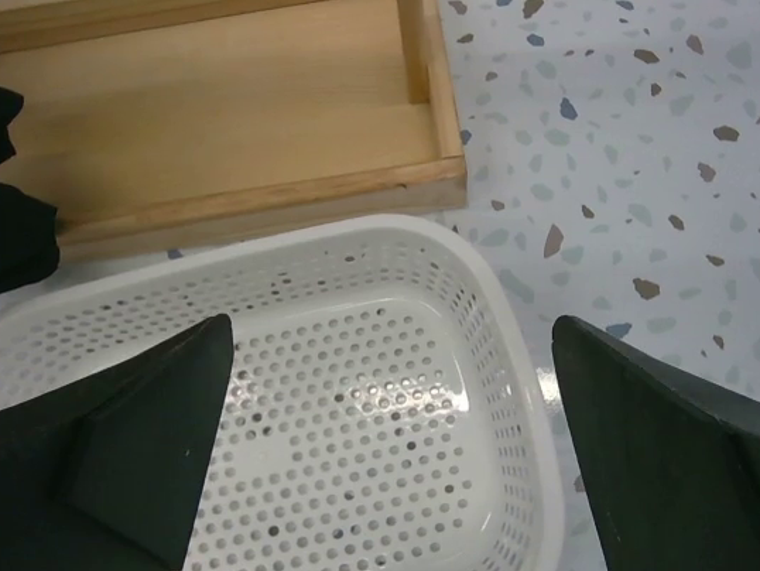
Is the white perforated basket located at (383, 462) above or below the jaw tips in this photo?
below

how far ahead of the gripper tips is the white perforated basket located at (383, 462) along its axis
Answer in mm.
53

